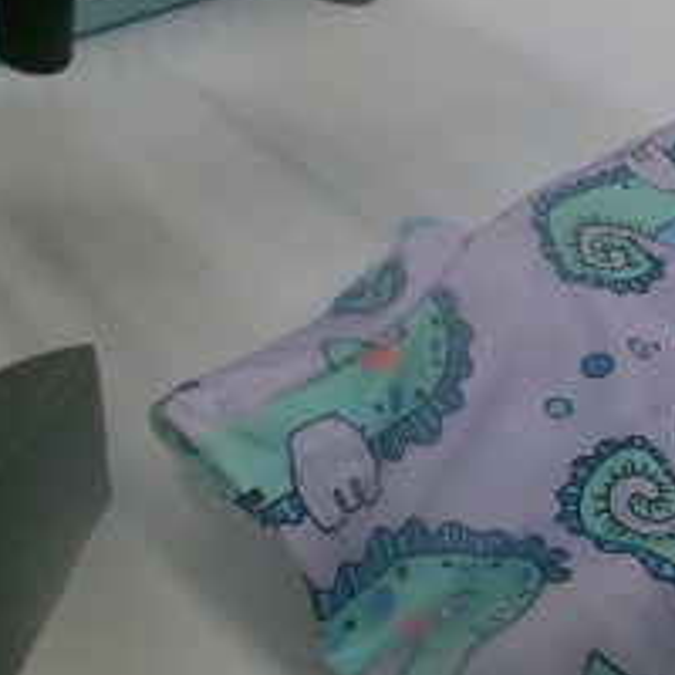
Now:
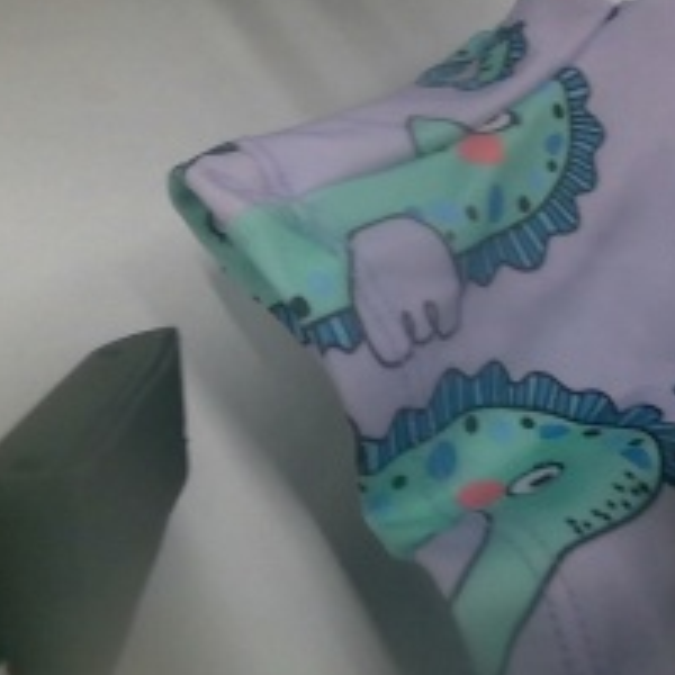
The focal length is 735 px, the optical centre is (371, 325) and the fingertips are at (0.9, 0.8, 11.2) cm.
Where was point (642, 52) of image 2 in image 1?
[494, 267]
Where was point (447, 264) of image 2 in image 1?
[364, 449]
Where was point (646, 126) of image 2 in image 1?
[504, 322]
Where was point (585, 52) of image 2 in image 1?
[450, 274]
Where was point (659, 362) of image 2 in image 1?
[541, 500]
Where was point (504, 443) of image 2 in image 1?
[430, 583]
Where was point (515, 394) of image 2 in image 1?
[433, 542]
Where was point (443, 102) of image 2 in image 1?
[348, 326]
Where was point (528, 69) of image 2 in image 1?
[408, 292]
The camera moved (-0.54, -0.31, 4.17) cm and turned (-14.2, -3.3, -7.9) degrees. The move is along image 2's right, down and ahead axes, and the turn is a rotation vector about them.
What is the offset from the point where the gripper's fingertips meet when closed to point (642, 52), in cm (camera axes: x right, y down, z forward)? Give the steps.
In image 1: (494, 267)
Lens distortion: small
Without the rotation = (494, 267) rotated by (14.2, 3.3, 7.9) degrees = (566, 97)
Shift in x = 566 - 642 = -76 px
Pixels from centre = 566 - 371 = 195 px
Depth = (focal length * move right - pixels from centre * move ahead) / shift = (735 * (-0.54) - 195 * 4.17) / (-76) = (-396.9 - 813.15) / (-76) = -1210.05 / (-76) = 15.9 cm
Right of the camera = (x - centre x) * depth / focal length = (642 - 371) * 15.9 / 735 = 5.9 cm
Down from the camera = (y - centre y) * depth / focal length = (52 - 325) * 15.9 / 735 = -5.9 cm
From the fingertips = (right, down, depth) - fingertips = (5.9, -5.9, 15.9) - (0.9, 0.8, 11.2) = (5.0, -6.7, 4.7) cm
Between the fingers? no
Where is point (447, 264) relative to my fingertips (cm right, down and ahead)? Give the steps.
In image 1: (364, 449)
Lens distortion: small
Without the rotation = (364, 449) rotated by (14.2, 3.3, 7.9) degrees = (402, 267)
Shift in x = 402 - 447 = -45 px
Pixels from centre = 402 - 371 = 31 px
Depth = (focal length * move right - pixels from centre * move ahead) / shift = (735 * (-0.54) - 31 * 4.17) / (-45) = (-396.9 - 129.27) / (-45) = -526.17 / (-45) = 11.7 cm
Right of the camera = (x - centre x) * depth / focal length = (447 - 371) * 11.7 / 735 = 1.2 cm
Down from the camera = (y - centre y) * depth / focal length = (264 - 325) * 11.7 / 735 = -1.0 cm
From the fingertips = (right, down, depth) - fingertips = (1.2, -1.0, 11.7) - (0.9, 0.8, 11.2) = (0.3, -1.8, 0.5) cm
Between the fingers? maybe
